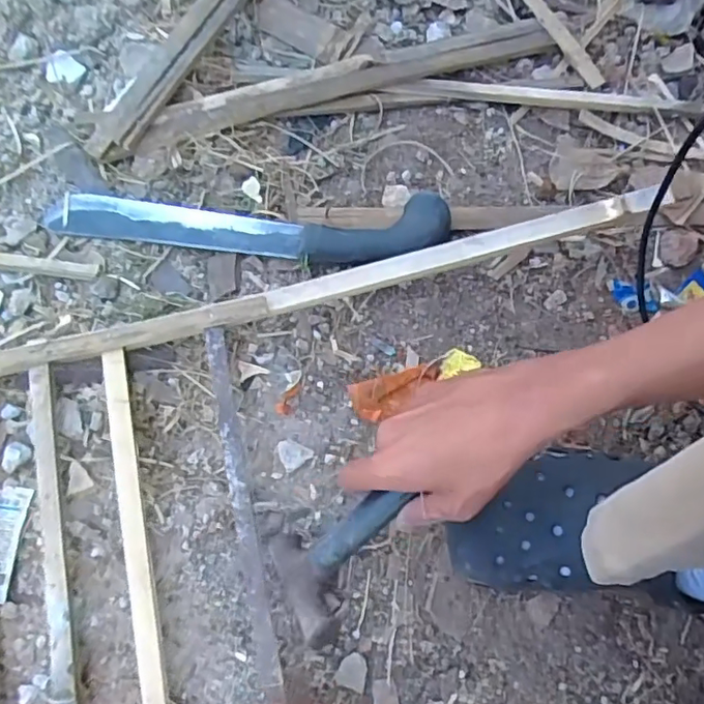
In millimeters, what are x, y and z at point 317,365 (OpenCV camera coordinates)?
(-32, 13, 548)

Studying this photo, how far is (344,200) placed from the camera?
60.4 centimetres

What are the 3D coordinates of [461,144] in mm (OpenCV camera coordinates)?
(114, -216, 625)

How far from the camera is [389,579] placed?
49.8 cm

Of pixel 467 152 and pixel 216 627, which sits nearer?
pixel 216 627

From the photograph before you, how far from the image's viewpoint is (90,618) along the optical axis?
1.582 feet

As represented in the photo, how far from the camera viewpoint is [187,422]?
20.88 inches

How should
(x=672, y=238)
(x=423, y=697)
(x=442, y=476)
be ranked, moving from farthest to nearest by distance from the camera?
(x=672, y=238)
(x=423, y=697)
(x=442, y=476)

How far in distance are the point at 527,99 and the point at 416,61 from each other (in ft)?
0.41

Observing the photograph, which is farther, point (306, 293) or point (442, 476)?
point (306, 293)

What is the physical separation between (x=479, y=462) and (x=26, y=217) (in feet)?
1.58

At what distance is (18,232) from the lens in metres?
0.57

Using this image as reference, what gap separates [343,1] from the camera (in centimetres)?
66.2

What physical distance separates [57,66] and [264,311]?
367 mm

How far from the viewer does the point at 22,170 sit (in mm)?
587

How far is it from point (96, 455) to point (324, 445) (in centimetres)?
19.4

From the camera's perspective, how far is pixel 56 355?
1.613 ft

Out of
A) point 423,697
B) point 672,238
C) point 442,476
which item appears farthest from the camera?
point 672,238

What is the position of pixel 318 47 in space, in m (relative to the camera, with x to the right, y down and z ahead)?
(-0.036, -0.329, 0.647)

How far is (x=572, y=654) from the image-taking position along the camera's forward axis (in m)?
0.49

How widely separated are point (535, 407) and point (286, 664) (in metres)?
0.29

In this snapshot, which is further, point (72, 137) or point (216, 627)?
point (72, 137)

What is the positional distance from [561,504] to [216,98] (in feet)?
1.60
